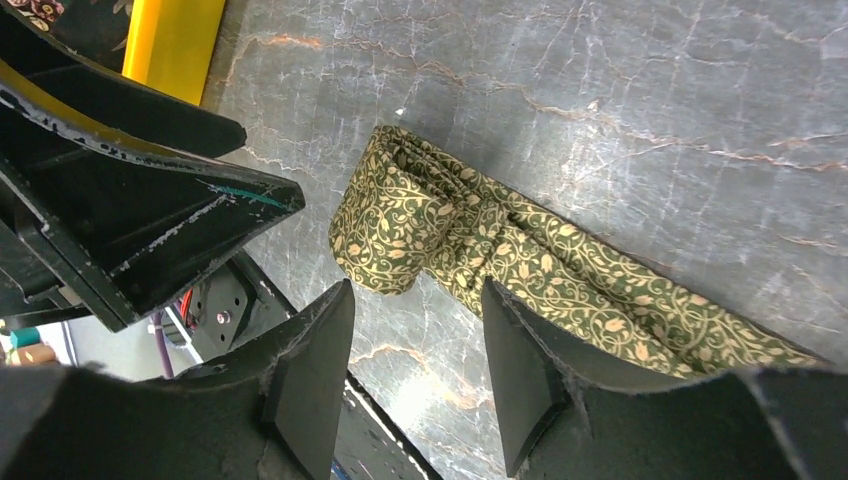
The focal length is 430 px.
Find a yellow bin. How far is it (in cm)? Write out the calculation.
Pixel: (172, 35)
Edges: (129, 32), (211, 53)
Span in pixels = sqrt((211 - 129)^2 + (53 - 32)^2) = 85 px
Physical span: about 6.0 cm
Distance = focal length * physical span / span in pixels = 430 * 6.0 / 85 = 30.4 cm
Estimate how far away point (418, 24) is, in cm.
23.5
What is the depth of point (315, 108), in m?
0.284
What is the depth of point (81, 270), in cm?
13.4
